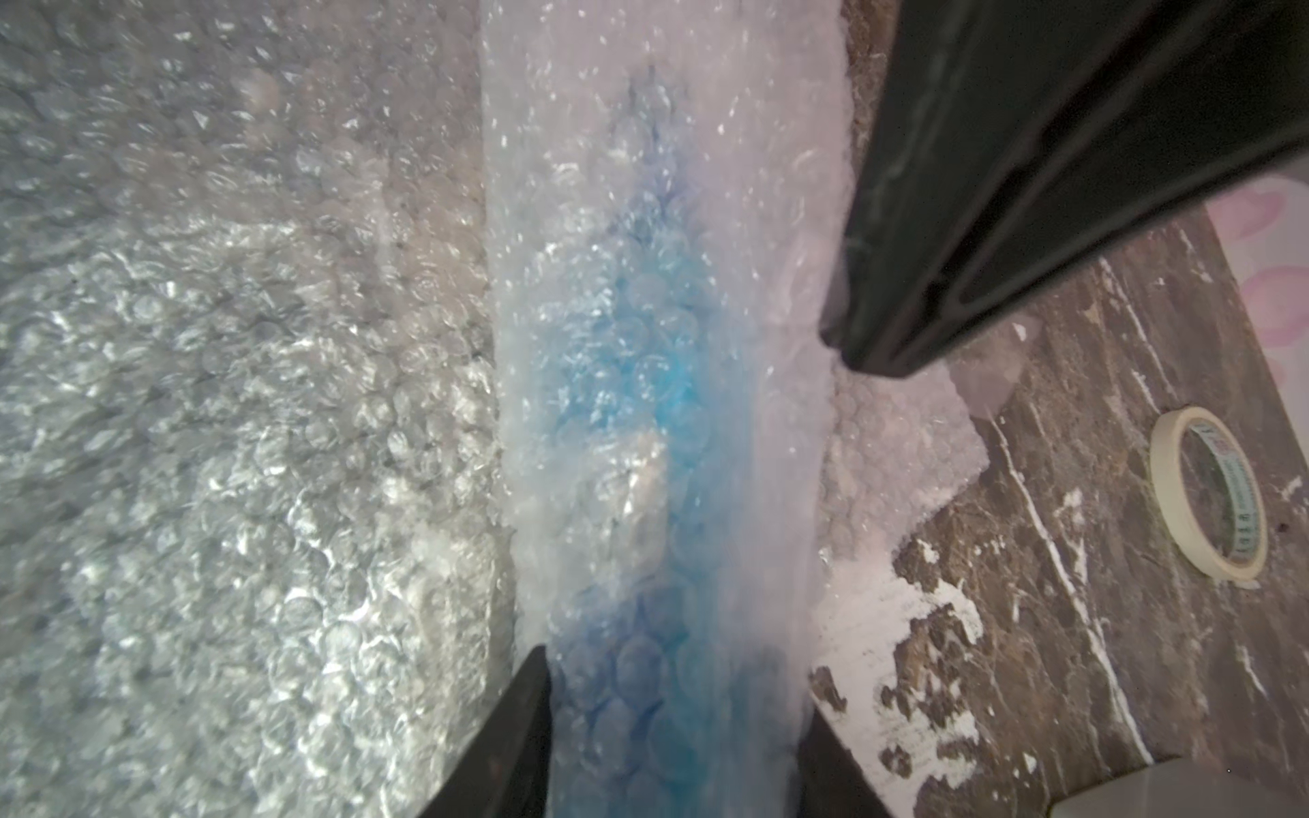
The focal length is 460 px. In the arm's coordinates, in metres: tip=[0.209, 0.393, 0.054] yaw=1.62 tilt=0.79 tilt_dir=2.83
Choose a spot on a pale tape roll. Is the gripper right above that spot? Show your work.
Pale tape roll: at (1193, 418)
Where the gripper would land: (597, 629)
Error right in the image ≈ 0.357 m
Error up in the image ≈ 0.094 m
Image right, in the arm's axes = (cos(yaw), sin(yaw)) = (cos(1.62), sin(1.62)) = (-0.049, 0.999)
Image up, in the arm's axes = (-sin(yaw), cos(yaw)) = (-0.999, -0.049)
Move = error right × image right + error up × image up = 0.357 × (-0.049, 0.999) + 0.094 × (-0.999, -0.049) = (-0.111, 0.352) m
Target = tip + move = (0.209, 0.393) + (-0.111, 0.352) = (0.098, 0.745) m
Distance to move = √((-0.111)² + 0.352²) = 0.369 m
Lined up (within 0.02 m)? 0.369 ≥ 0.02, so no
